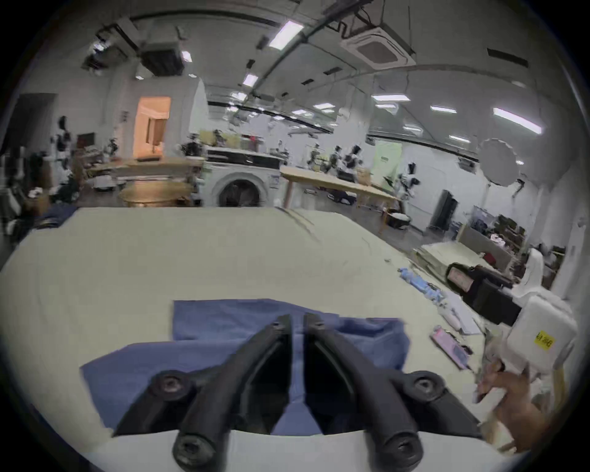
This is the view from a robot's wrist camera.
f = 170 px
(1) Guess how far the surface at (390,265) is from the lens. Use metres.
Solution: The surface at (390,265) appears at a camera distance of 0.689 metres.
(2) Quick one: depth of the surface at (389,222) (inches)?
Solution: The depth of the surface at (389,222) is 143.9 inches.
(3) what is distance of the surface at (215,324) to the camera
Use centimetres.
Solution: The surface at (215,324) sits 28.8 centimetres from the camera.
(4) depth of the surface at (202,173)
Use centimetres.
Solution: From where the picture was taken, the surface at (202,173) is about 110.1 centimetres away.
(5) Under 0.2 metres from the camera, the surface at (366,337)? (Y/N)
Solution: N
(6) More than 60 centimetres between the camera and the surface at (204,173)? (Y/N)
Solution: Y
